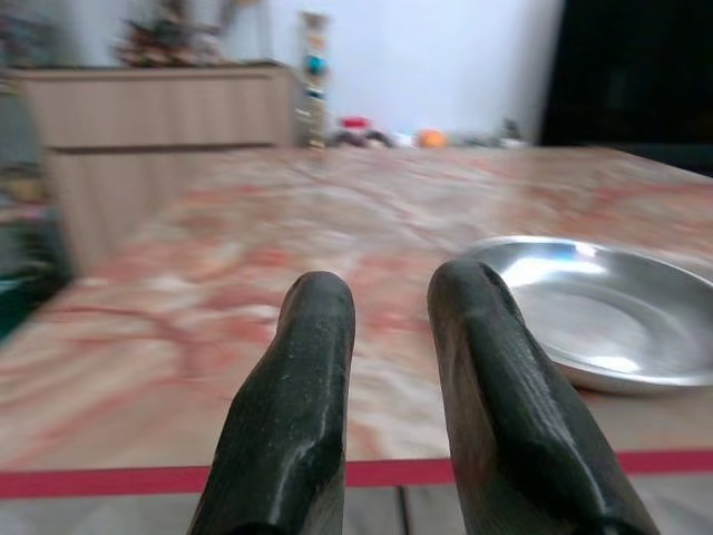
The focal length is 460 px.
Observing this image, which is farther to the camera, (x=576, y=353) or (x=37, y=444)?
(x=576, y=353)

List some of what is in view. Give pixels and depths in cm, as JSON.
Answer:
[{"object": "plate", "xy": [603, 307], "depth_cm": 35.6}]

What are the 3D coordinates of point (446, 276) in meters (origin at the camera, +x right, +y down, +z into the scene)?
(0.019, 0.002, 0.100)

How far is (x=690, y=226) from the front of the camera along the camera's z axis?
1.781 feet

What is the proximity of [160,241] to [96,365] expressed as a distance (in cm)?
22.5

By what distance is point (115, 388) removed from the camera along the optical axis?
27.2cm

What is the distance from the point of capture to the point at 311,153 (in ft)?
3.07

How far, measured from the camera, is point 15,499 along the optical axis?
0.733 feet

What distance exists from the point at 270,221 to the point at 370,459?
0.38 metres

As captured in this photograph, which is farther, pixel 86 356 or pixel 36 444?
pixel 86 356

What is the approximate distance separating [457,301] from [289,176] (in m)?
0.73

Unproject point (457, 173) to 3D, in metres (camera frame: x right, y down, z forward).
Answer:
(0.169, -0.169, 0.798)

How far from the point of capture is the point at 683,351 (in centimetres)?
29.9

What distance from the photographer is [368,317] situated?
0.35 metres

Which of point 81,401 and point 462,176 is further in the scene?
point 462,176

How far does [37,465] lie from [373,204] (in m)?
0.47

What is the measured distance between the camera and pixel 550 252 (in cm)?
39.6

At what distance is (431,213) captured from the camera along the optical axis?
22.83 inches
